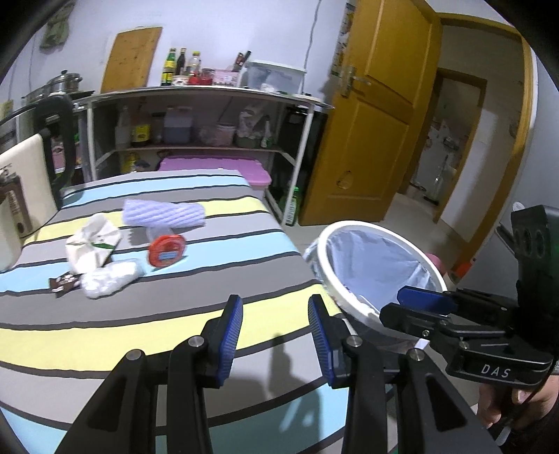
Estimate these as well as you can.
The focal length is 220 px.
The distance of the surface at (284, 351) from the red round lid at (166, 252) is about 15 centimeters.
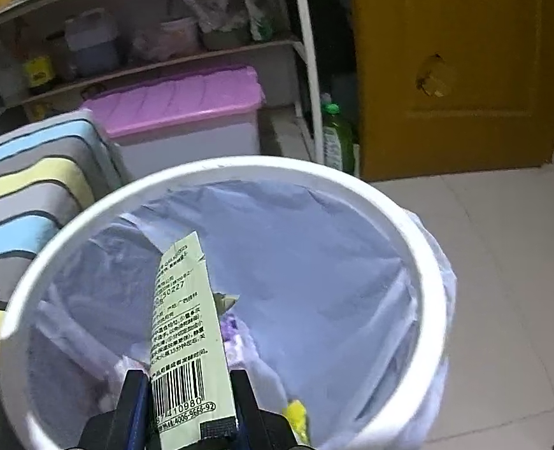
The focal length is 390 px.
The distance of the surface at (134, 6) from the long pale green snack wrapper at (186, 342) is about 134 centimeters.
